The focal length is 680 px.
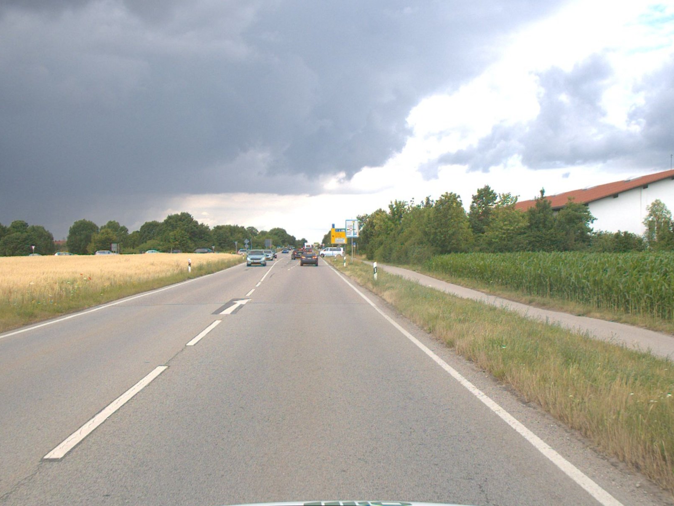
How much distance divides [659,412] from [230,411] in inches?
146

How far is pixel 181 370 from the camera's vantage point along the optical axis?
8.72 meters

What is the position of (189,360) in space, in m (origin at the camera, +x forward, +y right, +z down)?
(9.45, -2.06, 1.43)

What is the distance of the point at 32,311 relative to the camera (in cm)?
1594

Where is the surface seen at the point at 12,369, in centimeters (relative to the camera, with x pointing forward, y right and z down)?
(892, -430, 147)

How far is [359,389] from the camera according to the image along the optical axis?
770 cm

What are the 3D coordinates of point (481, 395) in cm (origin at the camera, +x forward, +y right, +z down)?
(742, 156, 147)

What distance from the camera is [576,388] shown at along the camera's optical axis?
672 cm

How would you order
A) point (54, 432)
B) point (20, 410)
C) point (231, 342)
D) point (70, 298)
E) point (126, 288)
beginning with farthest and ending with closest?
point (126, 288)
point (70, 298)
point (231, 342)
point (20, 410)
point (54, 432)

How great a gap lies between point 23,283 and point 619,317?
16337mm

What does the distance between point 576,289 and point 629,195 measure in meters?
53.8

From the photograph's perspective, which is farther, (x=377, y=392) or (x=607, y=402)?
(x=377, y=392)

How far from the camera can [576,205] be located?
65331mm

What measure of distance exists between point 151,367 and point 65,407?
2145mm

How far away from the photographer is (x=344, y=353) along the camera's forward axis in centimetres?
1020

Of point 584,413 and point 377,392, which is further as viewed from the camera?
point 377,392

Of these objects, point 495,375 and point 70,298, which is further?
point 70,298

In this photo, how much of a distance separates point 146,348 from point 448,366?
4.73 m

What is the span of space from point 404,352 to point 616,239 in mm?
58757

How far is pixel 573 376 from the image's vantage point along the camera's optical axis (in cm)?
694

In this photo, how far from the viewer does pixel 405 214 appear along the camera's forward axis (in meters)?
79.4

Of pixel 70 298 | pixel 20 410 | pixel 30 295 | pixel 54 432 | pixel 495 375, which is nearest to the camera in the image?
pixel 54 432

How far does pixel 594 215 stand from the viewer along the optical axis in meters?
71.8
